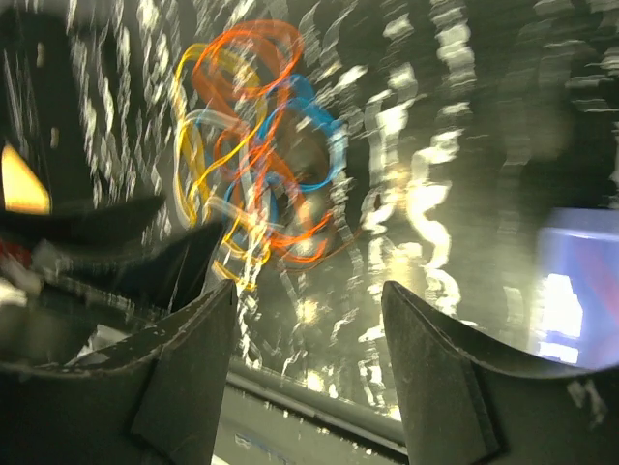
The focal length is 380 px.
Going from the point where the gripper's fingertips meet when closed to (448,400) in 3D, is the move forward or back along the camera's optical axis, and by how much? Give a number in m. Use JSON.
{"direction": "back", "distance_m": 0.074}

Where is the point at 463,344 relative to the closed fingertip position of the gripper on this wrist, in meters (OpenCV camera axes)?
(0.034, 0.004, -0.067)

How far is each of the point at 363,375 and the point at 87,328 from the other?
225 mm

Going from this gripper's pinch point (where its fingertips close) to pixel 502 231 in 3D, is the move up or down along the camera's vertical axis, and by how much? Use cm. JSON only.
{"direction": "up", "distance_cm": 2.3}

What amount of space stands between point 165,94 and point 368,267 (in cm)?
29.3

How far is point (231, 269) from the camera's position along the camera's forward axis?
0.41 meters

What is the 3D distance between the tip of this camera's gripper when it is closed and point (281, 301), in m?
0.23

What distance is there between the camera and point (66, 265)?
0.586 ft

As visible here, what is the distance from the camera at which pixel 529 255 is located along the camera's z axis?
0.24m

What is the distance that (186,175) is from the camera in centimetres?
42.1

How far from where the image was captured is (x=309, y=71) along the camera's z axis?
307mm

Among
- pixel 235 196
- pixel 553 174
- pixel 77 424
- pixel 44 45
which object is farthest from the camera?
pixel 44 45

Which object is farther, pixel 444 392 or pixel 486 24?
pixel 486 24

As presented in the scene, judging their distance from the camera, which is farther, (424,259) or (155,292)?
(424,259)

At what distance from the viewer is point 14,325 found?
204 mm

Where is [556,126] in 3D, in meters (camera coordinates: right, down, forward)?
(0.144, -0.065, 0.221)

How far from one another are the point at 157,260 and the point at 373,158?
171 millimetres

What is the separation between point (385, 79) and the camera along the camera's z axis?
0.27 metres

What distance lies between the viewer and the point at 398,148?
0.912 ft

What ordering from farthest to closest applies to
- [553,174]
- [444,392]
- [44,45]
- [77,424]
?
[44,45], [553,174], [444,392], [77,424]

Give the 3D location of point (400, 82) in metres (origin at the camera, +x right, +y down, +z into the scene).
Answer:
(0.062, -0.109, 0.267)

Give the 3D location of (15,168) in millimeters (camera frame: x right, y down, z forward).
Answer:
(-453, -104, 570)

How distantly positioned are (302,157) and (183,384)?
264 millimetres

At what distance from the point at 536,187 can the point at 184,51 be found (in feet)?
1.14

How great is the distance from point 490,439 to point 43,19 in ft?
1.93

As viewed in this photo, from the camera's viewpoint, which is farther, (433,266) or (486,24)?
(433,266)

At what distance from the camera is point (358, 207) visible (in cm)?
30.7
